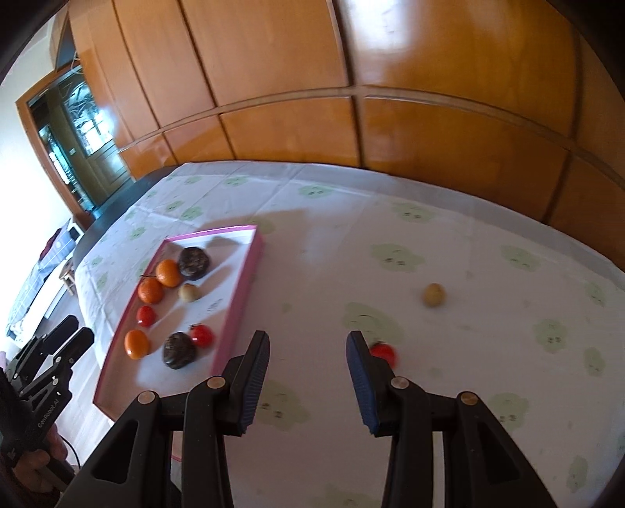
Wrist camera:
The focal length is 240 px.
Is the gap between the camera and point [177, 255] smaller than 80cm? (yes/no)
Yes.
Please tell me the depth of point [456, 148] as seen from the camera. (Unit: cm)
Roughly 30.4cm from the viewpoint.
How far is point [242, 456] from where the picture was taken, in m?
0.172m, roughly.
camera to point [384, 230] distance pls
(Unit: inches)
12.5in or so.
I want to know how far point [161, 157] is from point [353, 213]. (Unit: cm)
That's roughly 94.7cm.
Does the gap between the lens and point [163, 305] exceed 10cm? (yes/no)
Yes.
